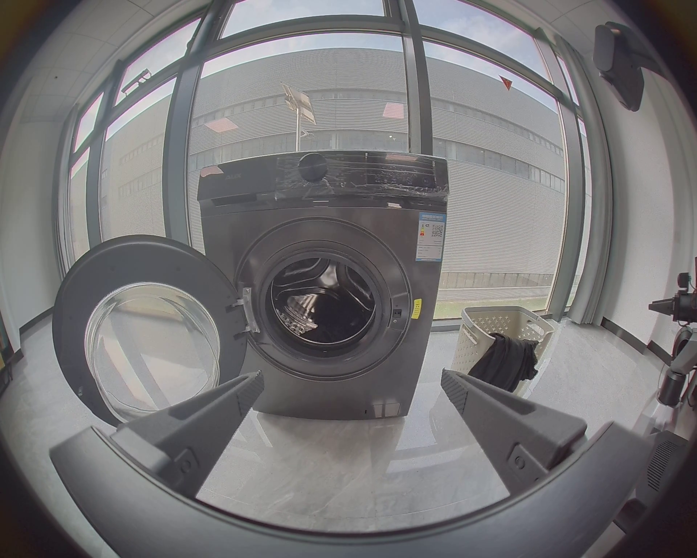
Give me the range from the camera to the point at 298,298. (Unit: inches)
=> The camera sees the point at 298,298 at a depth of 26.6 inches.
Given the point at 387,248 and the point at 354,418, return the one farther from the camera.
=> In this photo, of the point at 387,248 and the point at 354,418, the more distant one is the point at 354,418.
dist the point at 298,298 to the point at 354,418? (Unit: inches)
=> The point at 354,418 lies at a distance from the point at 298,298 of about 19.4 inches.
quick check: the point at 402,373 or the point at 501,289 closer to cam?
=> Of the point at 402,373 and the point at 501,289, the lower depth value goes to the point at 402,373.
